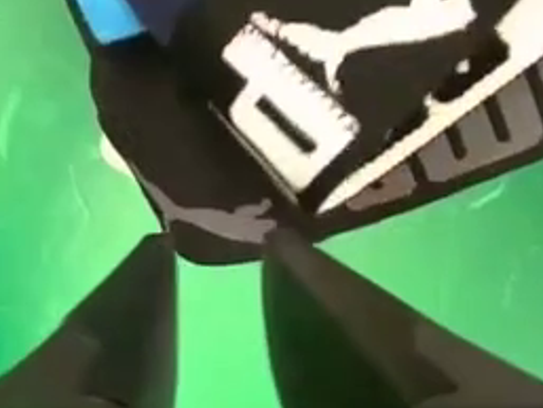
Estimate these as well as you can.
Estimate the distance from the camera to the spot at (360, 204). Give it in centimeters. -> About 14.3 centimetres.
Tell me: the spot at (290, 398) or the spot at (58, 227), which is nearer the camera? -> The spot at (290, 398) is in front.
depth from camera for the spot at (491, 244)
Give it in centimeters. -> 25.8 centimetres or so.
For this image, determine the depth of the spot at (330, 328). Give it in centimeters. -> Looks like 7.8 centimetres.
